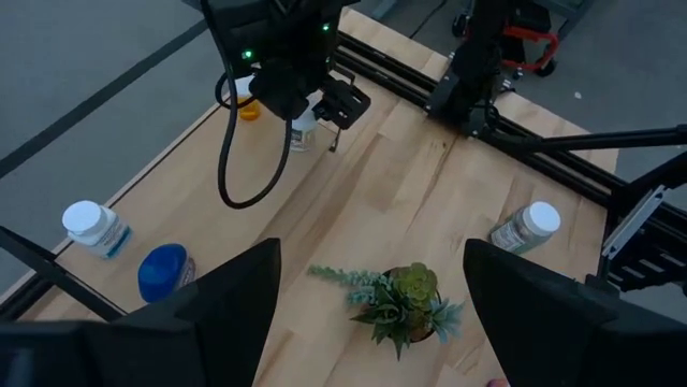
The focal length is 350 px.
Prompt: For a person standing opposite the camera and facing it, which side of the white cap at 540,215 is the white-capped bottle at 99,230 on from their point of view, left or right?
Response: right

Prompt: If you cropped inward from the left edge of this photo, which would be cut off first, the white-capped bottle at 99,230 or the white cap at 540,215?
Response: the white-capped bottle

